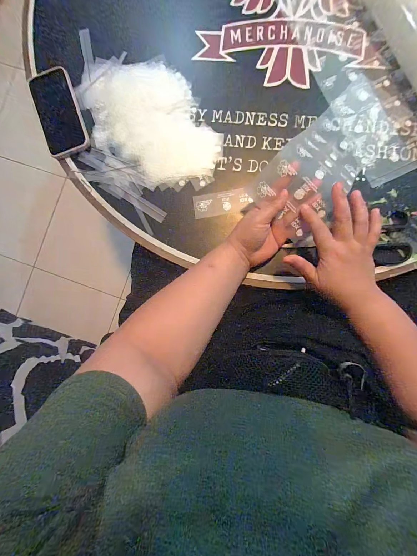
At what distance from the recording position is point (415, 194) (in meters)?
0.37

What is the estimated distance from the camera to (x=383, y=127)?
0.39 m

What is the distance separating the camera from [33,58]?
442 mm

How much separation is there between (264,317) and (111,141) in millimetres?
393

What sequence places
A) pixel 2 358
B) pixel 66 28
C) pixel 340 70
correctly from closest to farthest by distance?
pixel 340 70, pixel 66 28, pixel 2 358

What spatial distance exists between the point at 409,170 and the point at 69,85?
0.58m

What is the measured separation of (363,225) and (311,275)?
9.1 cm

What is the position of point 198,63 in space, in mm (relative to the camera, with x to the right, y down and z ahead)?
(-18, -369, 414)

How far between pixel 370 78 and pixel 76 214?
115.3 cm

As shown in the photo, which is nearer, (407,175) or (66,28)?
(407,175)

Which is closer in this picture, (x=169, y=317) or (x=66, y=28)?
(x=169, y=317)

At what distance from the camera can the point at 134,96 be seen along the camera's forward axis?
1.362 ft

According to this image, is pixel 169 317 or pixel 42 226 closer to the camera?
pixel 169 317

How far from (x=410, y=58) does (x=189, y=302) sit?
1.655 feet

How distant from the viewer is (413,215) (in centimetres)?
37.5

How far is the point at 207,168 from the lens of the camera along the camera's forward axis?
0.41m

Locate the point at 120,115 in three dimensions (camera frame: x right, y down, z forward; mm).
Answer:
(-154, -284, 420)

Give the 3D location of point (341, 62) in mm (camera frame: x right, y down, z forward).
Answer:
(219, -354, 395)

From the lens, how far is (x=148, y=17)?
0.42 m

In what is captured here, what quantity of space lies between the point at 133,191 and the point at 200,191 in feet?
0.38

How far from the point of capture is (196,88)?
41.1 centimetres

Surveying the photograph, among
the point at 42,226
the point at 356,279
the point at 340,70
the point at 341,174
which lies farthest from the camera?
the point at 42,226

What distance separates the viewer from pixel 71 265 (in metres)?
1.20
